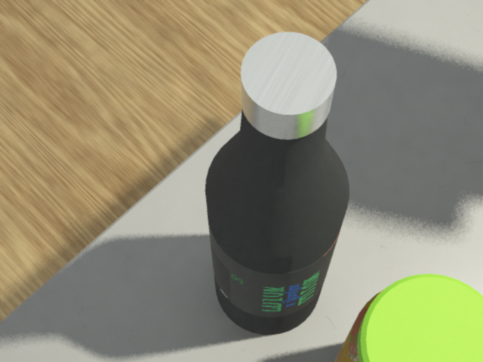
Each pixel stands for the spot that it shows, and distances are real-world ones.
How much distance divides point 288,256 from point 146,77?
927 millimetres

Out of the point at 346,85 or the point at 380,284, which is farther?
the point at 346,85

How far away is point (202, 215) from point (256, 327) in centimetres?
7.8

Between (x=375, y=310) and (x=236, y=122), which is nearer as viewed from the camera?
(x=375, y=310)

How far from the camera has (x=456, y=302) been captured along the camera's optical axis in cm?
33.8

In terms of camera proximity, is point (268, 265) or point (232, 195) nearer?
point (232, 195)

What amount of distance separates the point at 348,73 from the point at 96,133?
28.37 inches

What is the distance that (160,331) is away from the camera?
1.516 ft

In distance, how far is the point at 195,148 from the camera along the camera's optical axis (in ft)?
3.88

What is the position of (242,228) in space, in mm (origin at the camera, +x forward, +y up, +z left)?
(328, -19, 0)

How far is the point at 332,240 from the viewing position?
35.0cm

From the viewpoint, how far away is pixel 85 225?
1.14 m

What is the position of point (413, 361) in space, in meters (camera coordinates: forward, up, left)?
(0.329, -0.071, -0.068)

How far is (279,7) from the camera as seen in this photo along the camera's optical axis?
4.195ft

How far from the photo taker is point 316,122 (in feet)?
0.88

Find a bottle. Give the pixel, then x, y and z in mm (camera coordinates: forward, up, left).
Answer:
[277, 188], at (305, -3, -13)

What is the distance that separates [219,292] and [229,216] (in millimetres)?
122

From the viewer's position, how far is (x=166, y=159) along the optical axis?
1.18 metres
